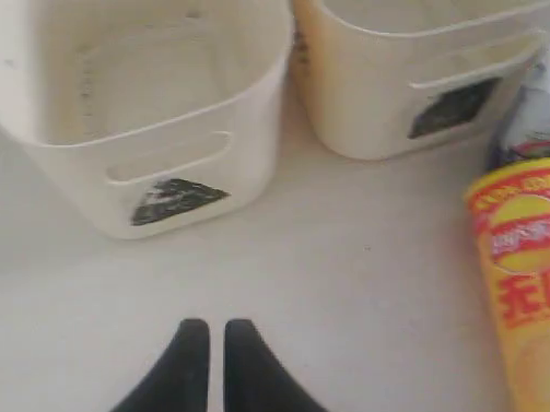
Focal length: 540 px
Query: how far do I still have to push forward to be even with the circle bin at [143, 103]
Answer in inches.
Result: approx. 16.1 inches
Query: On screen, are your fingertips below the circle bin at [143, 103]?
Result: yes
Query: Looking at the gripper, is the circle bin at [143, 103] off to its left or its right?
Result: left
